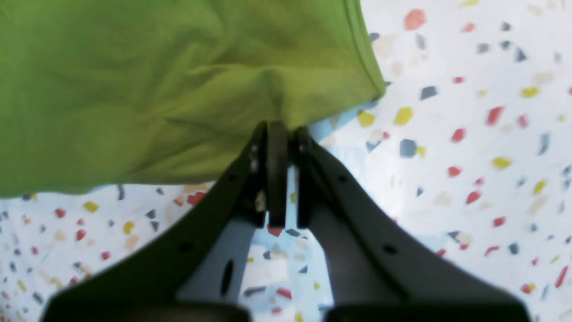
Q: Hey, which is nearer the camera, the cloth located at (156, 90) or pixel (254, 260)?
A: cloth located at (156, 90)
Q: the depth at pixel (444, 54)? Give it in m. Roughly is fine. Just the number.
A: 0.15
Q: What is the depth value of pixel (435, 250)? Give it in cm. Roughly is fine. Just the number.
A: 18
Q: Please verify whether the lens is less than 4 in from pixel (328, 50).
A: No
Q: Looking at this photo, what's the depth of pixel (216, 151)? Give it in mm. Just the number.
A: 156
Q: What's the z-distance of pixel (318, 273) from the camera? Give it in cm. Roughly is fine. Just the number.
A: 19
